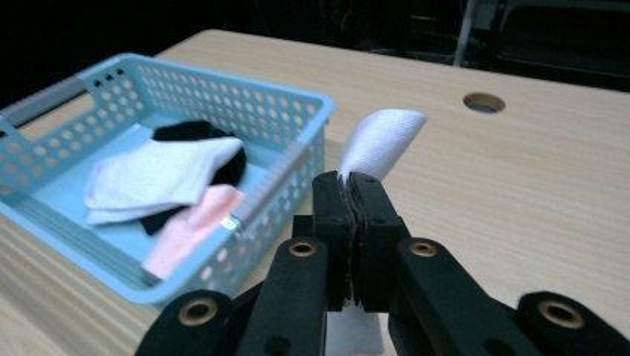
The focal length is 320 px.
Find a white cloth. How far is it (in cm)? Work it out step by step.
Pixel: (152, 180)
Edge pixels: (86, 194), (232, 157)
Size in the image = √((232 - 86)² + (194 - 157)²) = 151 px
True size ≈ 14.1 cm
Depth = focal length · true size / size in the image = 320 · 14.1 / 151 = 29.9 cm
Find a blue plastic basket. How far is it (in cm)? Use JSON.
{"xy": [152, 92], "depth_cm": 41.0}
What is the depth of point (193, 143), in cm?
32.4
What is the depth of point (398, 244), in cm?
7.2
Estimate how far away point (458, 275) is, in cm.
6.1
